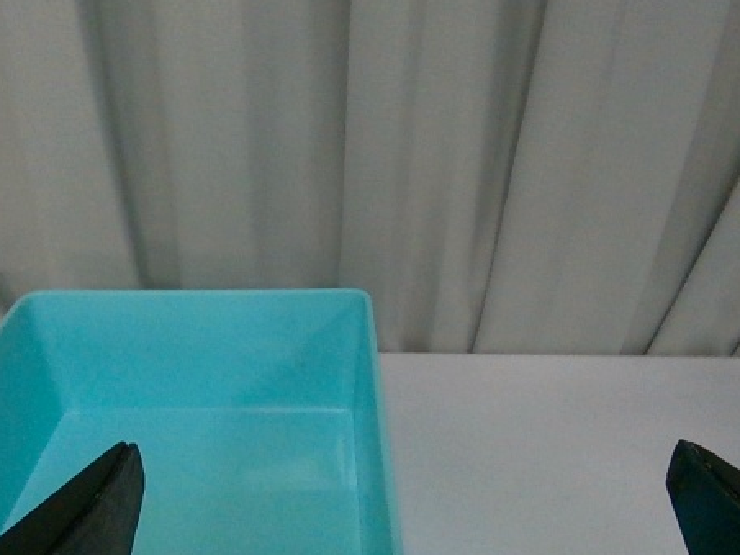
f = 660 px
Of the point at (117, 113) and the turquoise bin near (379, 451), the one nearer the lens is the turquoise bin near (379, 451).
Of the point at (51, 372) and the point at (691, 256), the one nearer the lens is the point at (51, 372).
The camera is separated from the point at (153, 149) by 0.475 m.
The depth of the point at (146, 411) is 0.481 m.
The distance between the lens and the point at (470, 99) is 0.456 m.
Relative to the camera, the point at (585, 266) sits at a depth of 0.519 m.
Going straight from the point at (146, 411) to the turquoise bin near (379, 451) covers 0.229 m.
